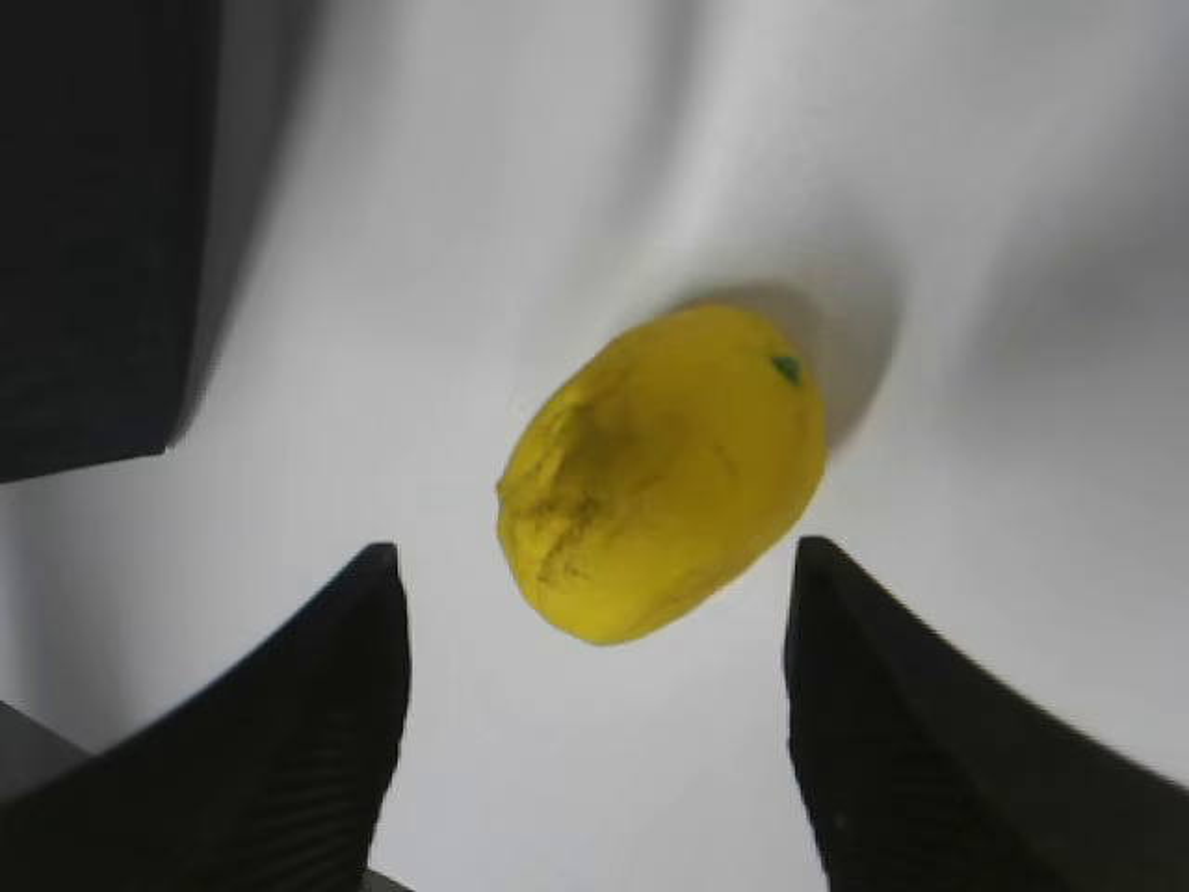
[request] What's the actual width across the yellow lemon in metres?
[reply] ~0.041 metres
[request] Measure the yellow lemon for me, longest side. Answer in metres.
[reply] ~0.062 metres
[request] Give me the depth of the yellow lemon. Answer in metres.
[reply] ~0.138 metres
